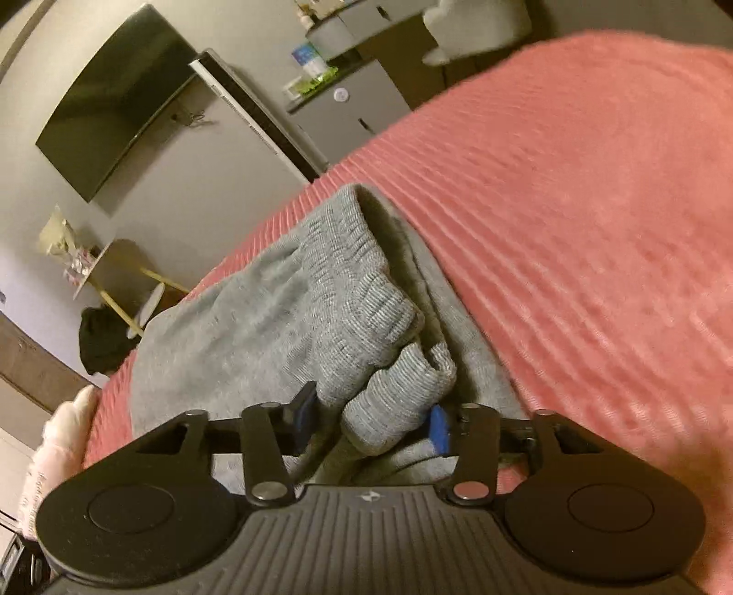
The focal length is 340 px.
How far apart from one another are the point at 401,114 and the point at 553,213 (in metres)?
1.253

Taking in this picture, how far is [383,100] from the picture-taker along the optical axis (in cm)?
116.7

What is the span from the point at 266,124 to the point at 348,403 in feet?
4.951

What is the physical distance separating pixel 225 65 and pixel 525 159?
147.5 centimetres

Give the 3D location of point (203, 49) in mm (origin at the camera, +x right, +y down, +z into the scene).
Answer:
(-801, -1253, 1110)

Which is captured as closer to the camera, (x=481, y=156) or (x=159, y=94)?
(x=481, y=156)

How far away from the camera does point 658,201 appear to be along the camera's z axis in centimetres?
15.2

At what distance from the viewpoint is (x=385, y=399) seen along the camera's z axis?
4.87 inches

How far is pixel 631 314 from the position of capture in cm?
13.6

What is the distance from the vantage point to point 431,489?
2.39 inches

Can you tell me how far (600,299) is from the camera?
0.493 ft

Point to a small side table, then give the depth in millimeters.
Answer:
(115, 308), 1480 millimeters

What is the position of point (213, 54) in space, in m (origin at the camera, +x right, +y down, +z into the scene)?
(-0.682, -1.111, 1.033)

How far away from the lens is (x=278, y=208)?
181.8cm

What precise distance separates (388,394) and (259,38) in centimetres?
175.2

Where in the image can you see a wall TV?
[109,100]

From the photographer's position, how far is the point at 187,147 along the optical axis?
1466mm

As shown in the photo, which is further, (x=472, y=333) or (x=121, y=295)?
(x=121, y=295)

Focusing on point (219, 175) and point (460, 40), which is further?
point (219, 175)

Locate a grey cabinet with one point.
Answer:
[352,105]

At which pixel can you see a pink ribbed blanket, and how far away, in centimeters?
[572, 192], 19.8 centimeters
